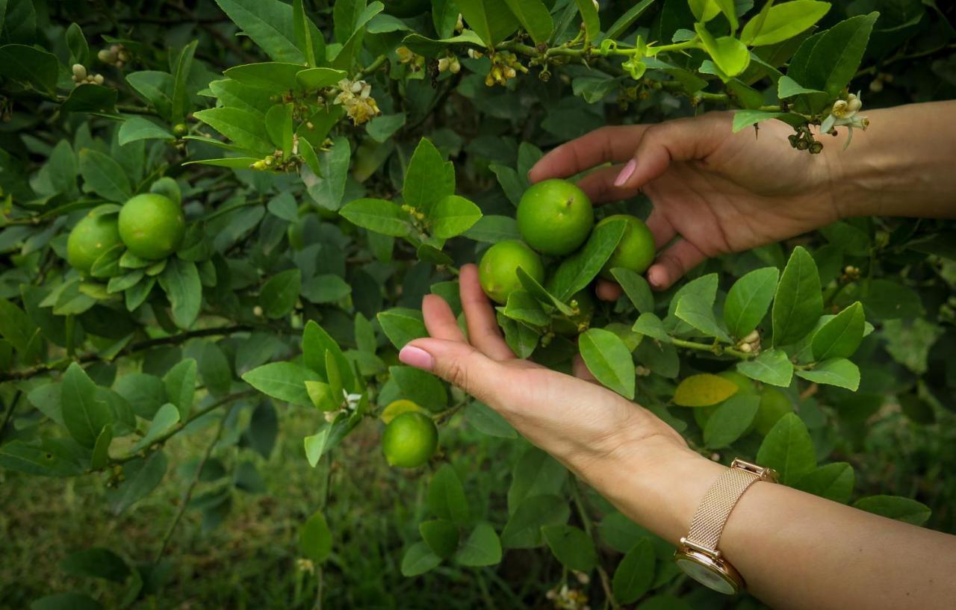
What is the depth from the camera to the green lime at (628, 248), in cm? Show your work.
Opposite edges: (614, 215), (614, 280)
Physical span across the line of sight ≈ 3.8 cm
Apparent span = 280 − 215 = 65 px
Focal length ≈ 860 px
Depth = focal length × physical span / apparent span = 860 × 3.8 / 65 = 50.3 cm
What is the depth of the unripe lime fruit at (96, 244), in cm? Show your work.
Opposite edges: (68, 262), (116, 215)
Physical span across the line of sight ≈ 4.2 cm
Apparent span = √((116 − 68)² + (262 − 215)²) = 67 px
Depth = focal length × physical span / apparent span = 860 × 4.2 / 67 = 53.9 cm
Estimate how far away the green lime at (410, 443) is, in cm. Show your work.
Opposite edges: (411, 411), (411, 468)
Physical span across the line of sight ≈ 3.4 cm
Apparent span = 468 − 411 = 57 px
Depth = focal length × physical span / apparent span = 860 × 3.4 / 57 = 51.3 cm
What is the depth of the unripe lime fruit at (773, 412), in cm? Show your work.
Opposite edges: (754, 428), (788, 398)
Physical span across the line of sight ≈ 3.0 cm
Apparent span = √((788 − 754)² + (428 − 398)²) = 45 px
Depth = focal length × physical span / apparent span = 860 × 3.0 / 45 = 57.3 cm
